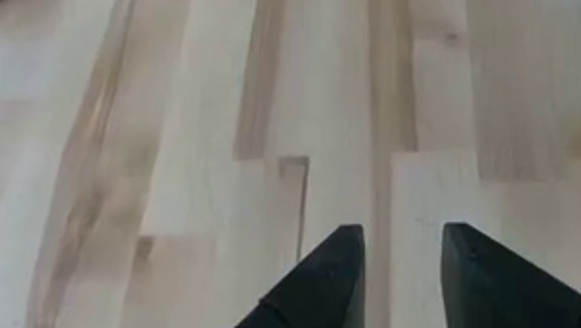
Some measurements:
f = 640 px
Q: From the camera, how far is pixel (430, 217)? (Unit: millimeters) Answer in a sentence.
A: The camera sees pixel (430, 217) at a depth of 306 millimetres.
Q: i need the depth for pixel (525, 175)
(Unit: millimeters) Answer in a sentence.
A: Looking through the camera, pixel (525, 175) is about 304 millimetres away.
Q: What depth does the camera see pixel (509, 79) at? (Unit: millimeters) Answer in a sentence.
A: From the lens, pixel (509, 79) is about 333 millimetres away.
Q: At what distance from the camera does pixel (163, 110) appear? (Unit: millimeters) Answer in a sentence.
A: The camera's distance to pixel (163, 110) comes out to 378 millimetres.
Q: If I'm looking through this camera, how far away is pixel (95, 89)? (Unit: millimeters) Answer in a sentence.
A: The distance from the camera to pixel (95, 89) is 399 millimetres.
Q: distance camera pixel (307, 105)
(Unit: millimeters) Answer in a sentence.
A: The range from the camera to pixel (307, 105) is 356 millimetres.
